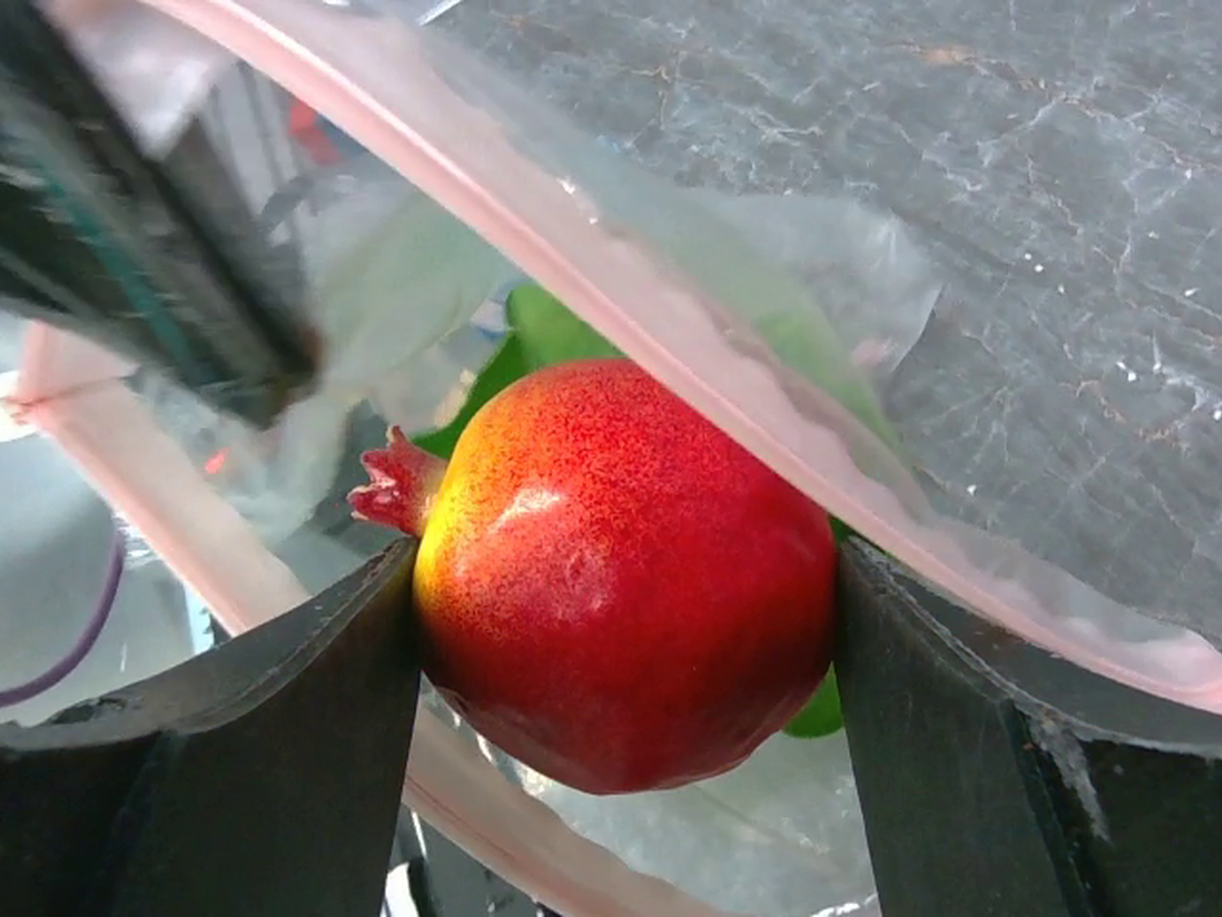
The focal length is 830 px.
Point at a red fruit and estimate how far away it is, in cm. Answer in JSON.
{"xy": [623, 574], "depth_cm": 11.1}
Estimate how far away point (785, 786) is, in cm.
29.6
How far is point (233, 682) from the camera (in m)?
0.083
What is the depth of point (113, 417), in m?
0.139
